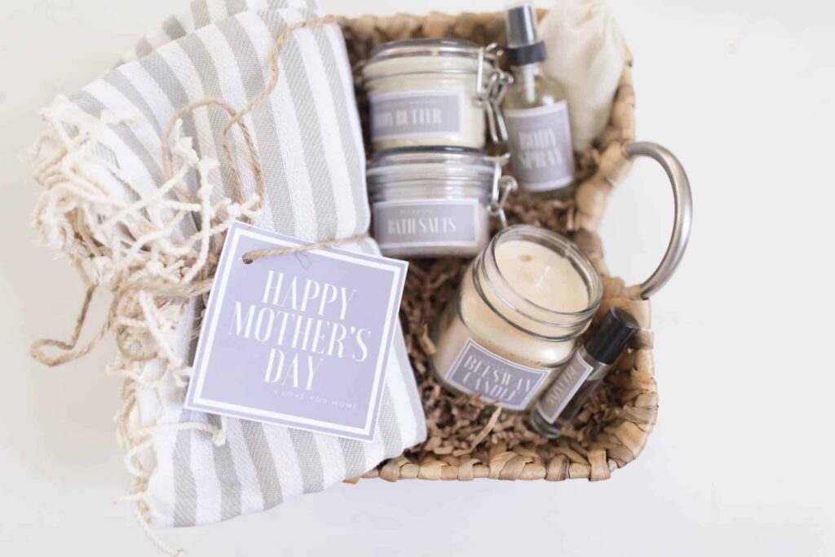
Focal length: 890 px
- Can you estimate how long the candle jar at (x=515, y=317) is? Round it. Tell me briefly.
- Roughly 0.10 m.
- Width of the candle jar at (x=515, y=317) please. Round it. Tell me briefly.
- Just about 0.07 m.
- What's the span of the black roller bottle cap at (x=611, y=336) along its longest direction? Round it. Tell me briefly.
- Around 0.03 m long.
